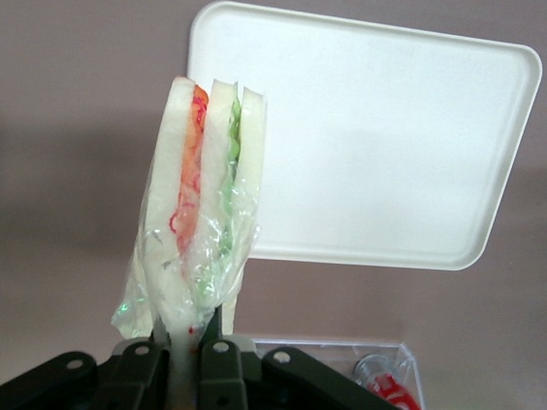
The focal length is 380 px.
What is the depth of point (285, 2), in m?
0.373
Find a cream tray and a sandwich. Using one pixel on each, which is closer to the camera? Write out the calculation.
Cream tray: at (382, 142), depth ≈ 42.3 cm
Sandwich: at (203, 201), depth ≈ 14.0 cm
Depths: 14.0 < 42.3
Answer: sandwich
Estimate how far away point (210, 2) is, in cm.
36.7
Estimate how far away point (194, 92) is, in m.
0.170
